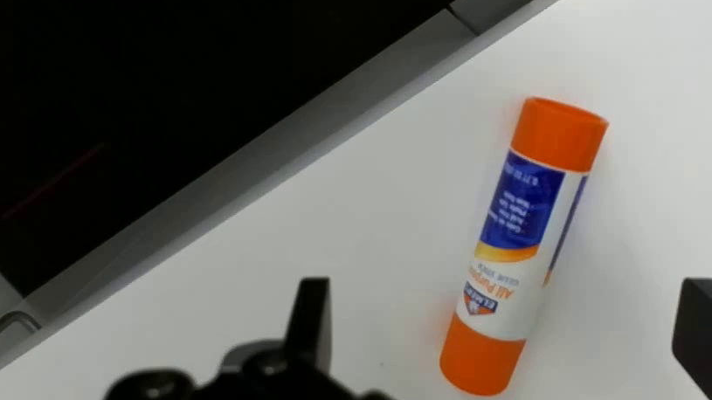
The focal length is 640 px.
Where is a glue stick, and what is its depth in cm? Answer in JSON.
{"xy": [521, 251], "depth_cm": 19.9}
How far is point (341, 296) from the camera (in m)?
0.238
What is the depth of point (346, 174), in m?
0.224
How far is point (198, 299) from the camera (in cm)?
24.3
